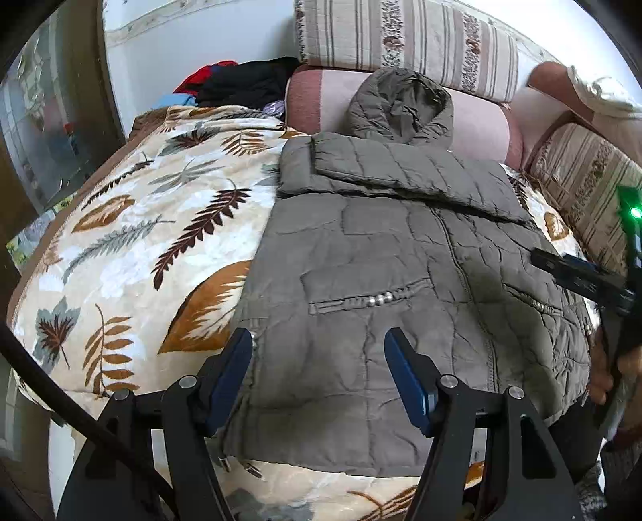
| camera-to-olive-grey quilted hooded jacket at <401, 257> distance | 28.1 cm. |
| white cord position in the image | No white cord visible. |
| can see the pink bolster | Yes. |
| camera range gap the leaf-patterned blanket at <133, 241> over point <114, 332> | 9.6 cm. |
